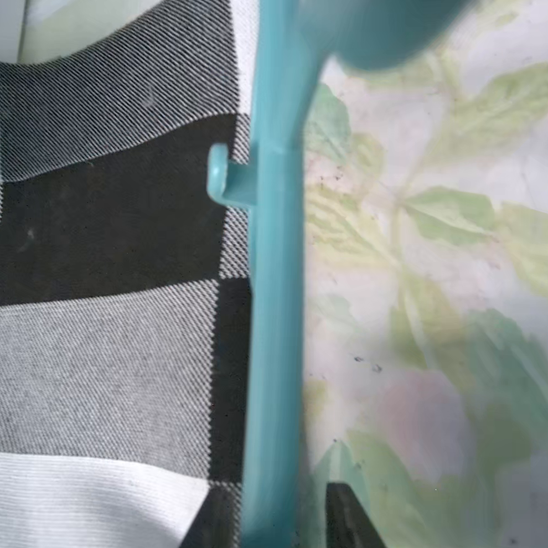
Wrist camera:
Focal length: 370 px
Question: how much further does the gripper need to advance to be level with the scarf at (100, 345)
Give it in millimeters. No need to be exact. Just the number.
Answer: 88

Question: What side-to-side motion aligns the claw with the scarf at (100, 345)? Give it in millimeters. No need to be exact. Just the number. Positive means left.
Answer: 84

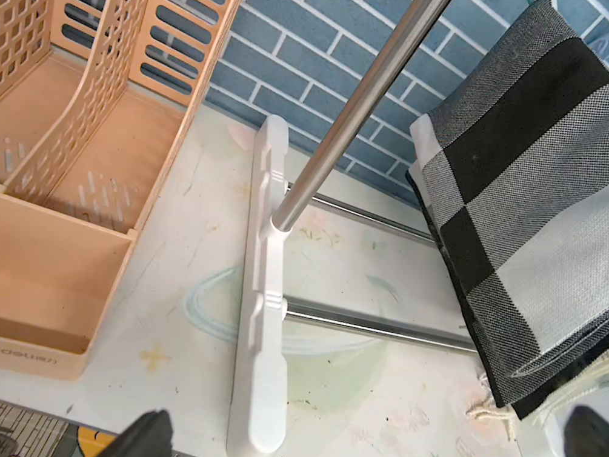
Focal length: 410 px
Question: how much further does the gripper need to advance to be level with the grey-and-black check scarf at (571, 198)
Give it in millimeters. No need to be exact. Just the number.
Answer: 255

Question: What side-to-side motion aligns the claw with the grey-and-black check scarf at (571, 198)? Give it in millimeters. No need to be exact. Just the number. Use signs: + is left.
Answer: -183

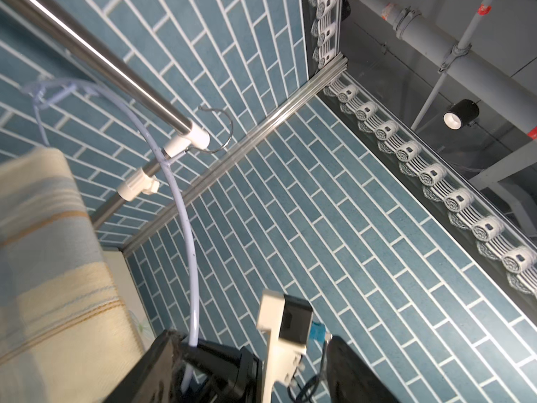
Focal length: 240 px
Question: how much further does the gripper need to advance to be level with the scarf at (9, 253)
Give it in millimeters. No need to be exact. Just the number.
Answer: 117

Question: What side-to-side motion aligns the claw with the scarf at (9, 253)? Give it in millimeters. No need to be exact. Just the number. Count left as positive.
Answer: 223

